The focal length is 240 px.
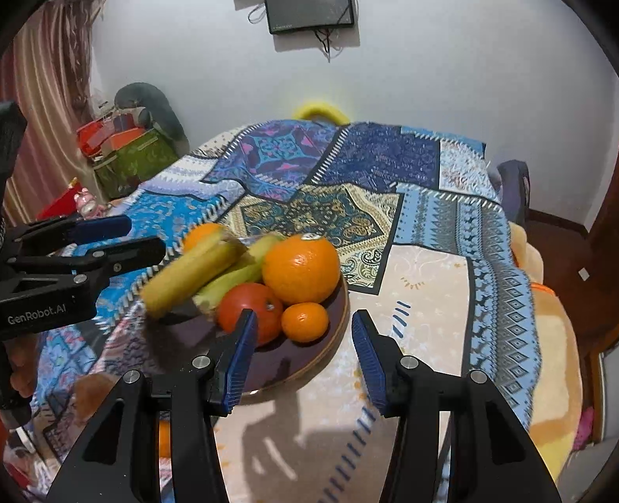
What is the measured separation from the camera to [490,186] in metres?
0.303

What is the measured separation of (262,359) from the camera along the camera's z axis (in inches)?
6.68

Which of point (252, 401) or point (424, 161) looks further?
point (424, 161)

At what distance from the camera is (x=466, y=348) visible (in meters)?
0.159

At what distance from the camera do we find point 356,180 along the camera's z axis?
1.161 ft

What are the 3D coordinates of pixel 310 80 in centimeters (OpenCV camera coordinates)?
(1.0, -84.7, 98.7)

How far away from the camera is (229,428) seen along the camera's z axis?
0.446 feet

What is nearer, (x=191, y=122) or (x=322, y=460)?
(x=322, y=460)

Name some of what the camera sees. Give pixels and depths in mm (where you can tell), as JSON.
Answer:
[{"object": "dark round plate", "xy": [333, 334], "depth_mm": 170}, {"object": "wall screen", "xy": [310, 12]}, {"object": "small mandarin", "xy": [304, 322], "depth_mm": 164}, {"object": "red tomato", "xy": [242, 297], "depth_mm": 165}, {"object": "patterned bedspread", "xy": [447, 272], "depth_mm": 216}]

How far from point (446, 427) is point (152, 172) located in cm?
165.3

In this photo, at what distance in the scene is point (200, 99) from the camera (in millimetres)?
1131

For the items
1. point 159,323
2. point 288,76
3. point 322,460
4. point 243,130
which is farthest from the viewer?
point 288,76

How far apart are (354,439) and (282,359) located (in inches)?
3.23

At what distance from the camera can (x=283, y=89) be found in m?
1.041

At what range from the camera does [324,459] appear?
4.74 inches

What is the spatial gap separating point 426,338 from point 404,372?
0.126 meters

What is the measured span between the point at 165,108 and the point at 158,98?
85 mm

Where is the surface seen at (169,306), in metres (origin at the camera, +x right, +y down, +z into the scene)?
(-0.122, 0.047, 0.182)
